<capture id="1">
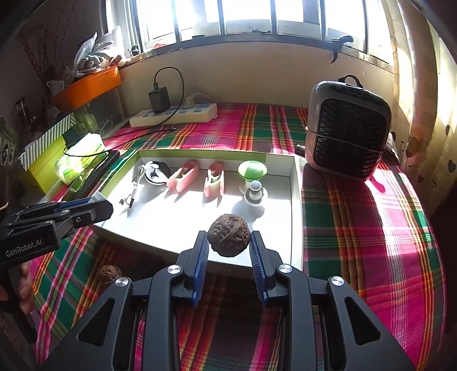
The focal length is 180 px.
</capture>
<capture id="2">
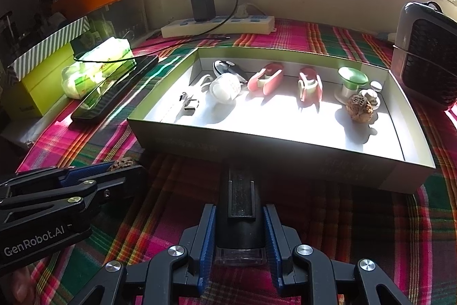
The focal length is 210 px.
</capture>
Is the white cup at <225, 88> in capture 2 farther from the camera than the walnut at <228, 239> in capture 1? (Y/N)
Y.
